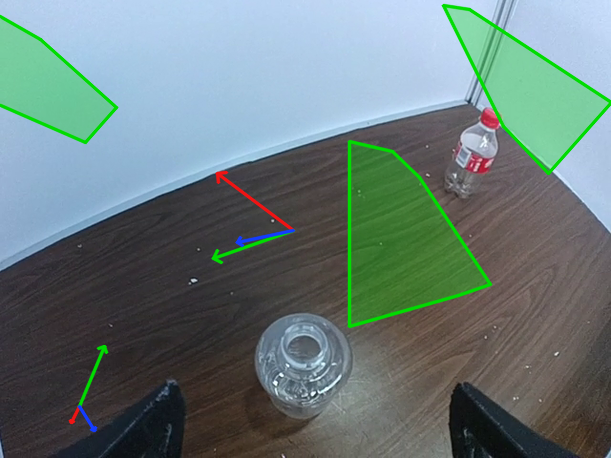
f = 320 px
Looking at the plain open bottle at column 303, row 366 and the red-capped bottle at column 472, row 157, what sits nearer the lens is the plain open bottle.
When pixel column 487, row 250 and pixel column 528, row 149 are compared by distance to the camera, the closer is pixel column 487, row 250.
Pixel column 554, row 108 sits 55.1 cm from the camera.
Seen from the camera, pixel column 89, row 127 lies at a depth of 35.4 cm.
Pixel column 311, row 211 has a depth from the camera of 46.7 cm.
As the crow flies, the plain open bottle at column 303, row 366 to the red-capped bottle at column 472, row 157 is 39.5 cm.
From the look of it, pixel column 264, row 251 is 42.1 cm from the camera.
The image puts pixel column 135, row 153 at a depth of 42.5 cm.
